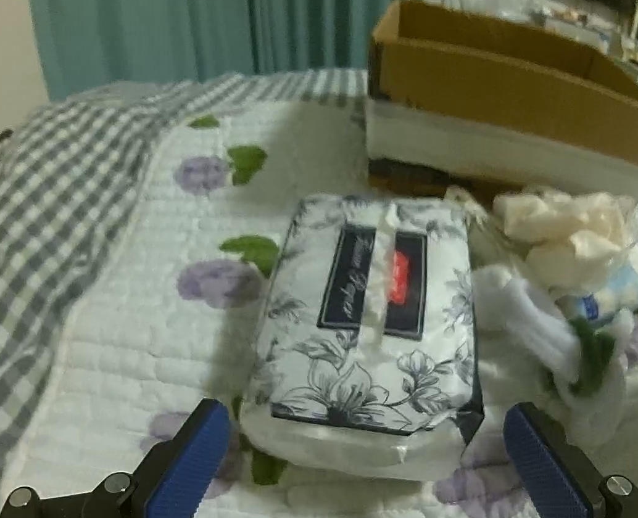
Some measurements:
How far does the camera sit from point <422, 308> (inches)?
5.1
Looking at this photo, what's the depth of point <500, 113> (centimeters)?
19.9
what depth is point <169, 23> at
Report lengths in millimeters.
1037
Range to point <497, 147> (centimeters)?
21.6
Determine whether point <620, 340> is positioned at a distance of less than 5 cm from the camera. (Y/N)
N
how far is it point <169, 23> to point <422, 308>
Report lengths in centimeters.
134.4
